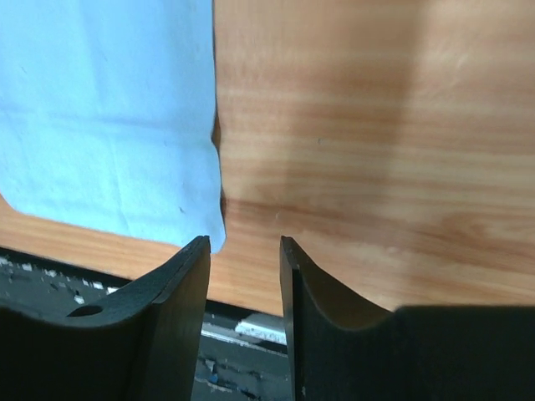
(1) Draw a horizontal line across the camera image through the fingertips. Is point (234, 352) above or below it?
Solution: Below.
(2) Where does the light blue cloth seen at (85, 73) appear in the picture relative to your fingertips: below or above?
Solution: Above.
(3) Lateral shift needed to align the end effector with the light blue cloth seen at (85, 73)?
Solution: Left by 6.9cm.
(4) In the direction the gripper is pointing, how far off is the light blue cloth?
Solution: Roughly 5.9cm.
